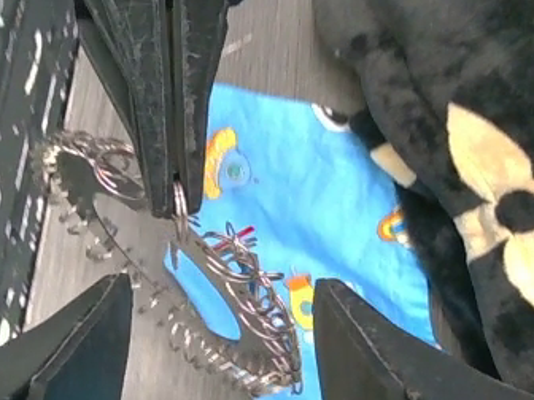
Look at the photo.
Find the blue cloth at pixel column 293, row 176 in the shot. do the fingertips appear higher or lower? Lower
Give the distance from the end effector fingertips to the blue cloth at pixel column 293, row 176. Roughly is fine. Around 31 centimetres
